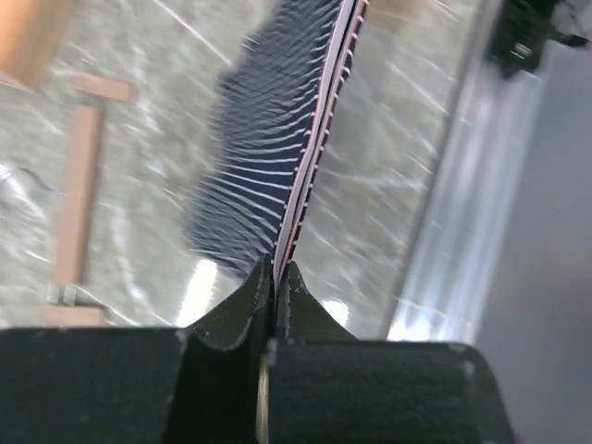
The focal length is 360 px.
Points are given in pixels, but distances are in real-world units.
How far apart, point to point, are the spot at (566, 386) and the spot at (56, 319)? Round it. 0.55 m
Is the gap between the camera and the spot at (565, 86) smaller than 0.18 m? no
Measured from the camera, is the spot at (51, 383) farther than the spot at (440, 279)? no
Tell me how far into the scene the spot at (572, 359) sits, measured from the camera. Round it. 0.40 m
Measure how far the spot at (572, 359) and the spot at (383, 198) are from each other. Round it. 0.28 m
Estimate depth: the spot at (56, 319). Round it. 0.36 m
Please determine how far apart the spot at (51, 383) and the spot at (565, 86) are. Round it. 0.56 m
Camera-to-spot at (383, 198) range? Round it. 0.41 m
